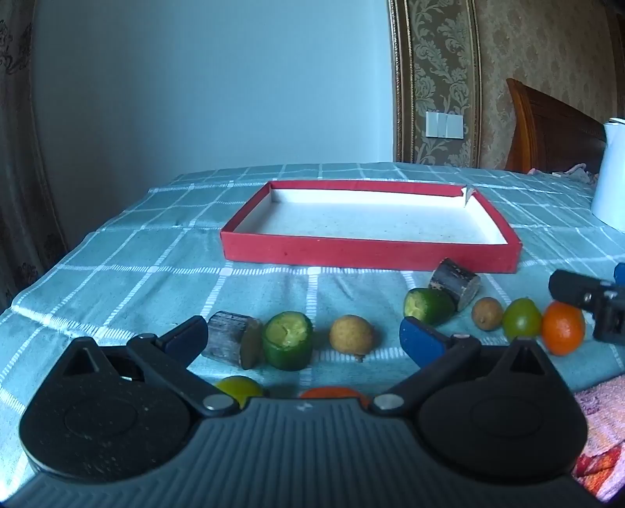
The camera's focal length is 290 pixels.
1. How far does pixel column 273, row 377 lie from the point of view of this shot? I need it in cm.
17.3
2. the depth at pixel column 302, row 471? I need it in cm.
4.0
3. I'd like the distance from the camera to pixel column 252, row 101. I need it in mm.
804
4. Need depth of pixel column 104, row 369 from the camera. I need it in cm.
6.4
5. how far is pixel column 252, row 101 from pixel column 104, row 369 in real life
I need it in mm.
891
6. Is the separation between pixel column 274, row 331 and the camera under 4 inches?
no
